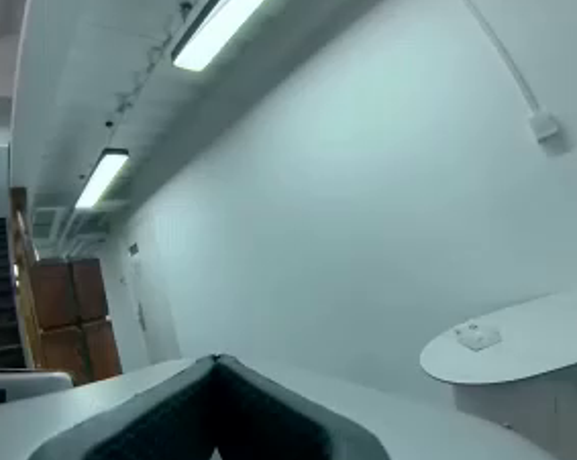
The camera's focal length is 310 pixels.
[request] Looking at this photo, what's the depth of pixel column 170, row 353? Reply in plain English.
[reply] 287 centimeters.
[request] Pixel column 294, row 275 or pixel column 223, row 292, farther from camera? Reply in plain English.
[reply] Pixel column 223, row 292 lies farther out.
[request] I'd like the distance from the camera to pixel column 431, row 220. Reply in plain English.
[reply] 125 centimeters or so.
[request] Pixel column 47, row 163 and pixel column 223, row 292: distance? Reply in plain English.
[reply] Roughly 186 centimeters in a straight line.
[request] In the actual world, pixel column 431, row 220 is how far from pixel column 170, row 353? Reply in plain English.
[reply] Around 273 centimeters, point to point.
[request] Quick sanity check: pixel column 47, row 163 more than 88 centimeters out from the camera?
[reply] Yep.
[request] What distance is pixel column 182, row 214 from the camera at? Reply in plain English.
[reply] That's 241 centimeters.
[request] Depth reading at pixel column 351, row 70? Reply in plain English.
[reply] The depth is 136 centimeters.
